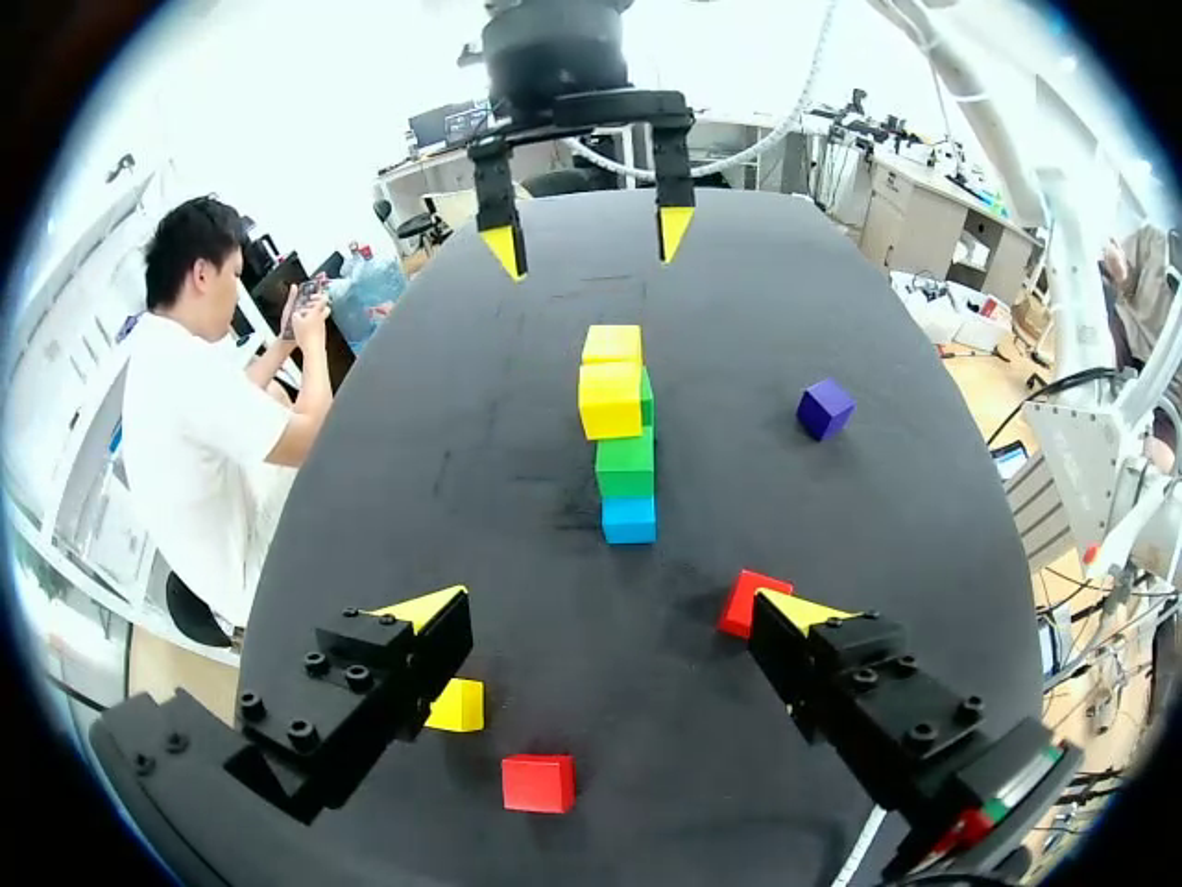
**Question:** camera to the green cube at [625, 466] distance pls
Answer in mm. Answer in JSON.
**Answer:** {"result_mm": 202}

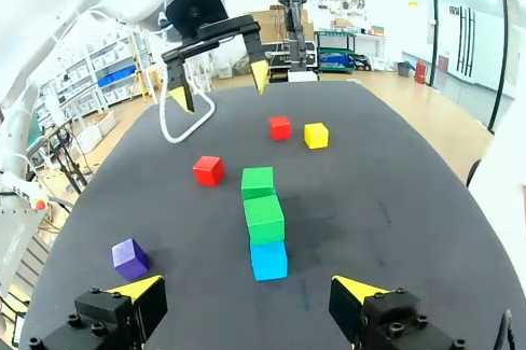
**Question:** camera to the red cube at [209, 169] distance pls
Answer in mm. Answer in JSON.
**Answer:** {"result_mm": 294}

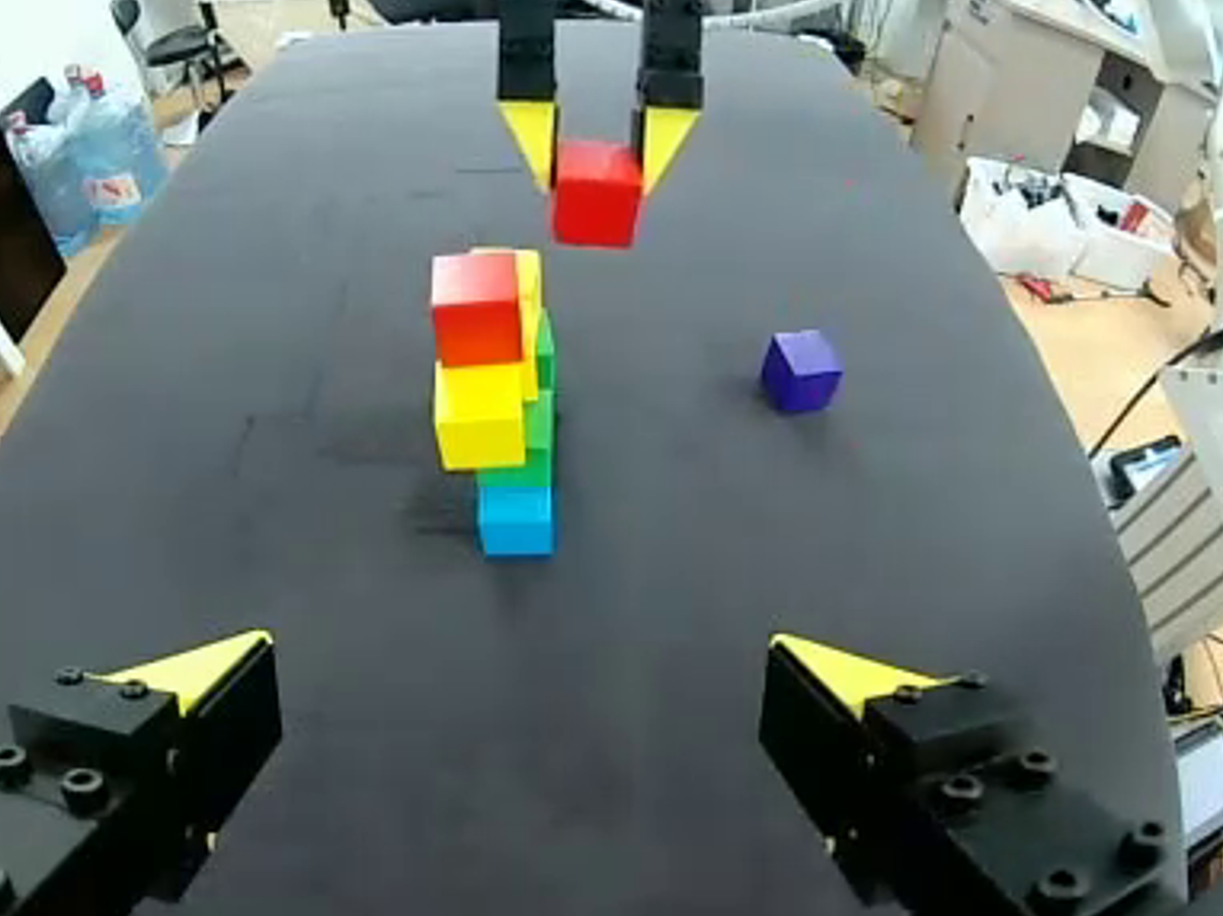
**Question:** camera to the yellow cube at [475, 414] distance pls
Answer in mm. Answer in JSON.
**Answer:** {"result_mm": 231}

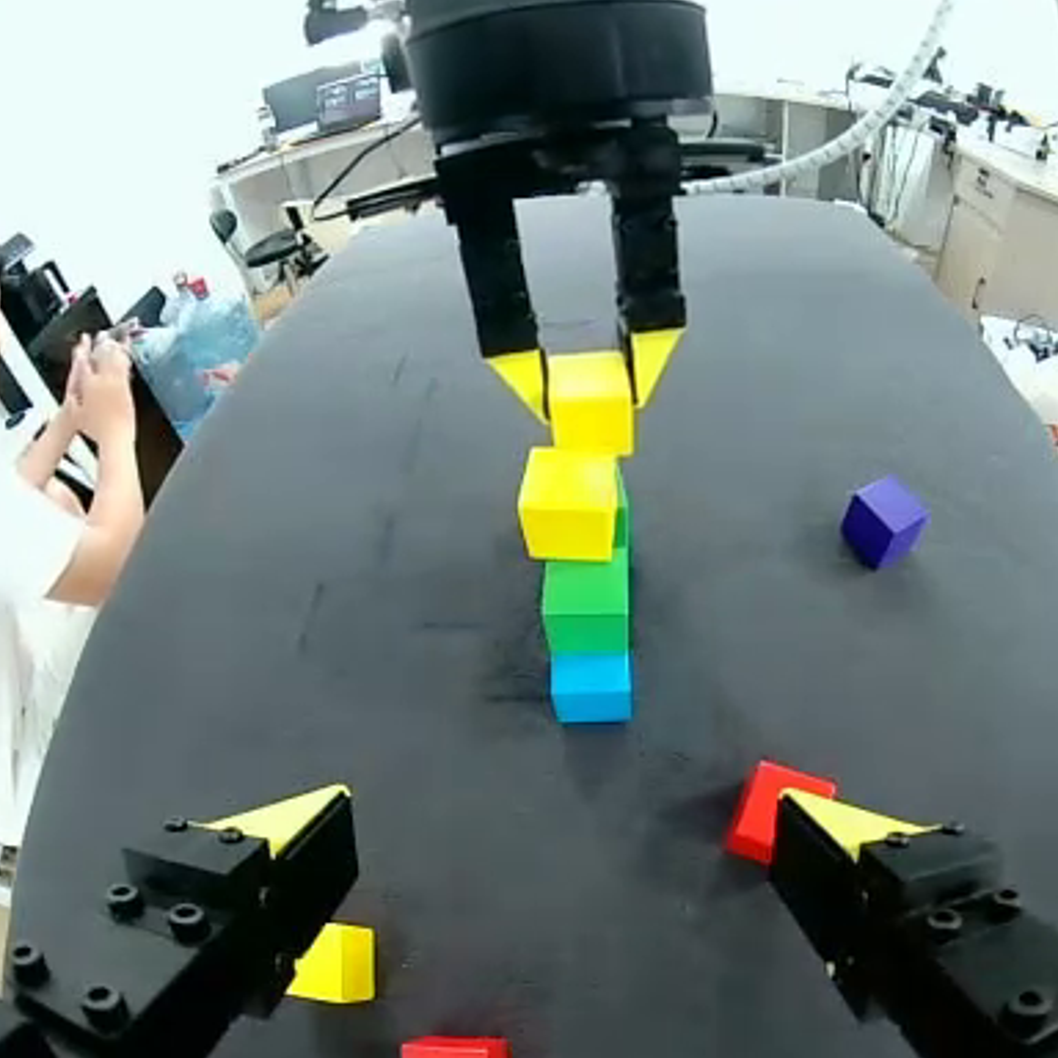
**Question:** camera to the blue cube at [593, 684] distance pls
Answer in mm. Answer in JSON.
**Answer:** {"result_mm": 217}

